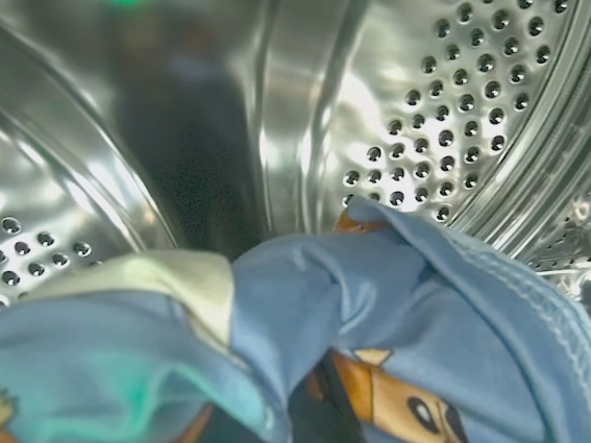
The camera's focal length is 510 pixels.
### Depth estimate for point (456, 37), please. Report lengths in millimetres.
Approximately 289 millimetres

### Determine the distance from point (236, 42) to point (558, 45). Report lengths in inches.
Approximately 7.3 inches

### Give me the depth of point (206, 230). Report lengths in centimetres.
Approximately 30.1 centimetres

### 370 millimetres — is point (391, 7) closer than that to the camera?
Yes

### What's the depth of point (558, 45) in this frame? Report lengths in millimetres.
Approximately 299 millimetres

